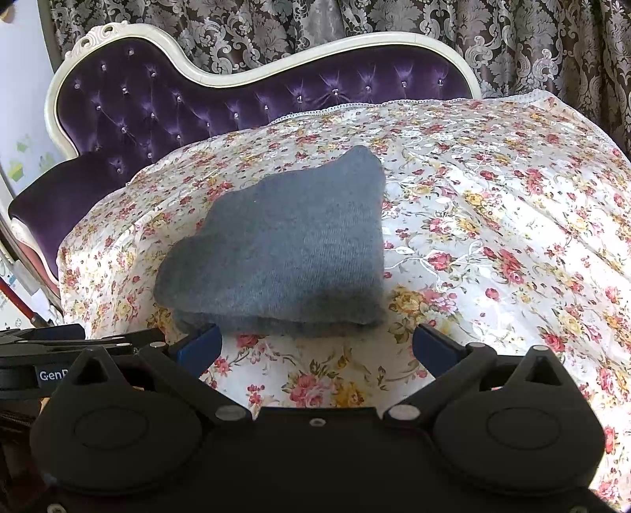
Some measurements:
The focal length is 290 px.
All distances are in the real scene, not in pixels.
The distance separating point (428, 487) and point (426, 61) is roughly 801 mm.
The camera is separated from point (366, 41) by 581 mm.
The camera is separated from point (426, 61) by 580 mm.
Along the camera's viewing axis, point (542, 337) is 171 mm out.
The real-world distance between point (542, 337) and point (510, 308) is approximately 37 mm.
